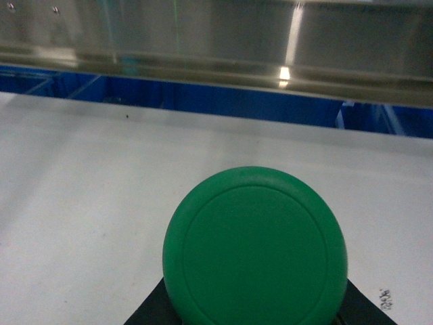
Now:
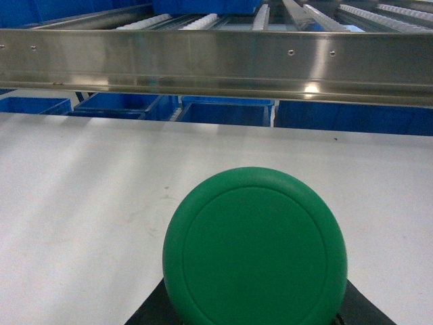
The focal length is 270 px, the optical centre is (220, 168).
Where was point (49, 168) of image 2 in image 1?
out of view
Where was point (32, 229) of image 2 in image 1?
out of view
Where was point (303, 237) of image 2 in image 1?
on the gripper
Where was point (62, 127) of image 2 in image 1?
out of view
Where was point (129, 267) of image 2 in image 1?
[21, 225]
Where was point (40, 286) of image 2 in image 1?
out of view
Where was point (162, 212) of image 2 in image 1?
[69, 173]
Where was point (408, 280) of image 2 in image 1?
hidden
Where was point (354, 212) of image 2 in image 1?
hidden
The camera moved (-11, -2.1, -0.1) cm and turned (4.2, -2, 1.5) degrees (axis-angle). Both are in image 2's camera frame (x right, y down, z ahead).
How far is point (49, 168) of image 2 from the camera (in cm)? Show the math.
Match in image 1: out of view, so can't triangulate
Depth ~ 43.6 cm
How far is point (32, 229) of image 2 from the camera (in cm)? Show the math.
Match in image 1: out of view, so can't triangulate
Depth ~ 35.2 cm
